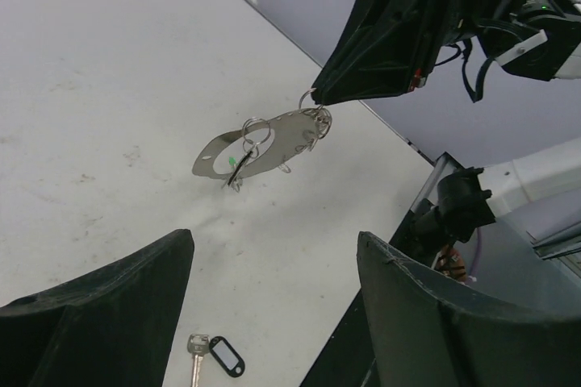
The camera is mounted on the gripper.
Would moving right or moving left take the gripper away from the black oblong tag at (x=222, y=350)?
Right.
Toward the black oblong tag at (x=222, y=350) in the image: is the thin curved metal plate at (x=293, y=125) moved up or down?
Down.
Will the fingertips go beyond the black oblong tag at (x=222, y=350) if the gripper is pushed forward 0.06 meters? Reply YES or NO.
YES.
